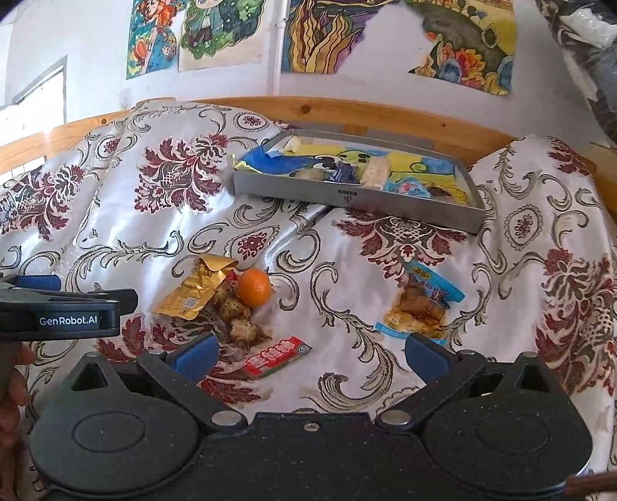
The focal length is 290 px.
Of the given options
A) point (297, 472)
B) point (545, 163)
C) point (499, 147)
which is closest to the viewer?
point (297, 472)

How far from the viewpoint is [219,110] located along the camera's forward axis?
477mm

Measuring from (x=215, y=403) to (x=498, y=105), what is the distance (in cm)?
72.2

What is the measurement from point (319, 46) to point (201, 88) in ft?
1.093

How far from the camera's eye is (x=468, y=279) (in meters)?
0.287

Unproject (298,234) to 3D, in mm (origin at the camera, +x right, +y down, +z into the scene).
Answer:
(-17, -37, 350)

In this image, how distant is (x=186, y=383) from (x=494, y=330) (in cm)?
27.3

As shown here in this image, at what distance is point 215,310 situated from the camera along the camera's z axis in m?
0.275

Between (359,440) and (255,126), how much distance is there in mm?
541

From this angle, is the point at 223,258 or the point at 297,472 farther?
the point at 223,258

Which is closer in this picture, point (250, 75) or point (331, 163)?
point (331, 163)

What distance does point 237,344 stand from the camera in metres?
0.253

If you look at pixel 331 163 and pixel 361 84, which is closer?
pixel 331 163

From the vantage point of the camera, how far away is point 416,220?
356 millimetres

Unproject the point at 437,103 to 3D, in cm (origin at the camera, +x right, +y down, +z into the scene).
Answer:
(27.5, -35.8, 52.1)

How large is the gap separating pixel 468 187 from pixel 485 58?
357 mm

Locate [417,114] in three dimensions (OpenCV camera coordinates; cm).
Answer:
(20.9, -30.1, 49.0)

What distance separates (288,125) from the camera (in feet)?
1.856

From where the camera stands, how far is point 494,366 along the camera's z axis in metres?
0.076

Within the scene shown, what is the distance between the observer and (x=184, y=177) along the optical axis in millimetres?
387

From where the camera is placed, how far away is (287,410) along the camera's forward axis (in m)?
0.188

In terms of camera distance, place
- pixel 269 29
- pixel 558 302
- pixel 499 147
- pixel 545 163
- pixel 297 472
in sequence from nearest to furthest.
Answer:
pixel 297 472 < pixel 558 302 < pixel 545 163 < pixel 499 147 < pixel 269 29

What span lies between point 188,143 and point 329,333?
390 mm
